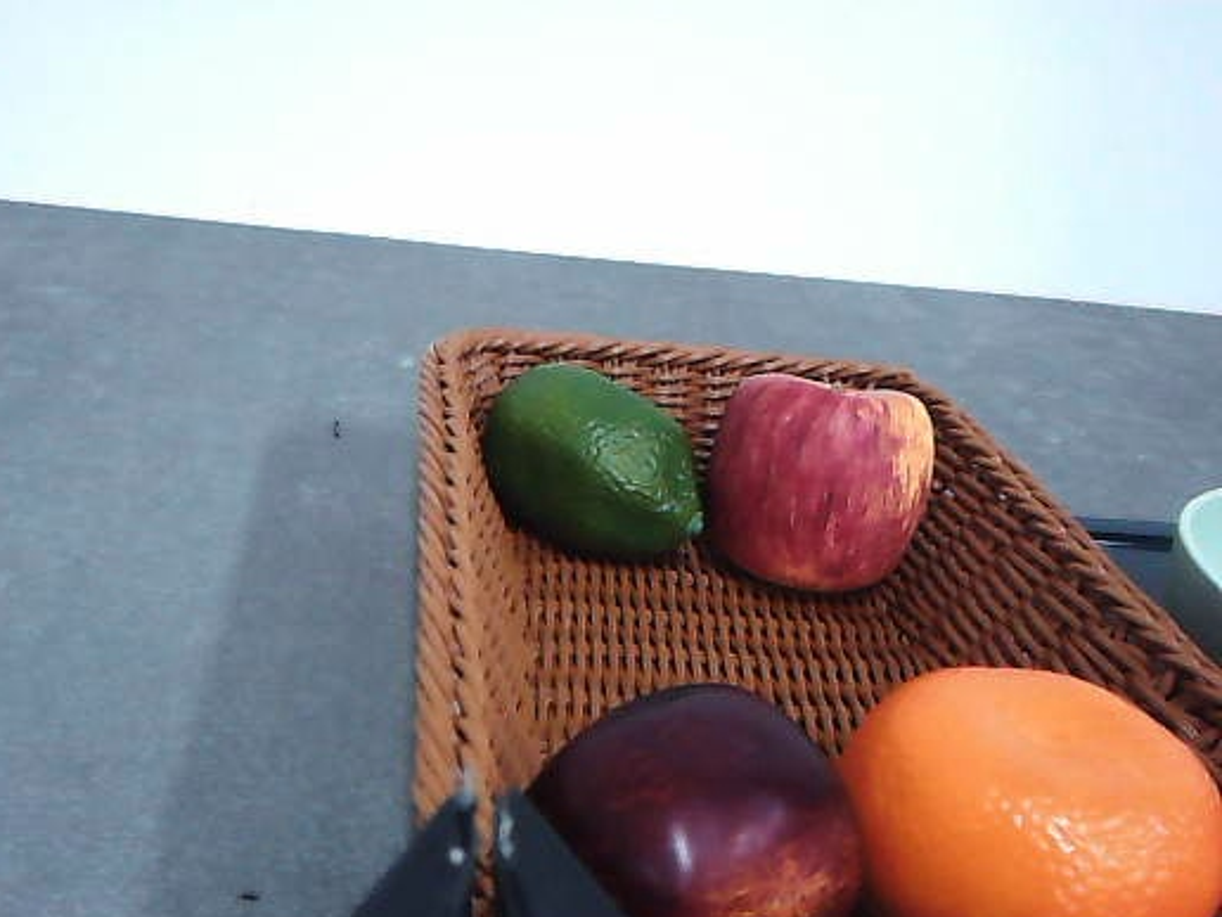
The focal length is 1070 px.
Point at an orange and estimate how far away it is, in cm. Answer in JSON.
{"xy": [1040, 828], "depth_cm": 20.8}
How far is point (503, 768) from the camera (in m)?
0.24
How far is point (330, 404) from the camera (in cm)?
48.7
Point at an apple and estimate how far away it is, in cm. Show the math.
Location: (820, 475)
Endpoints: (708, 469), (926, 501)
Apparent size = √((926 − 708)² + (501 − 469)²) = 220 px
Actual size ≈ 6.9 cm
Depth = focal length × actual size / apparent size = 1070 × 6.9 / 220 = 33.6 cm
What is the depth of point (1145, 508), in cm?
48.8
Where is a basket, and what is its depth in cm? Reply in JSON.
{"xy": [541, 638], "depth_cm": 33.3}
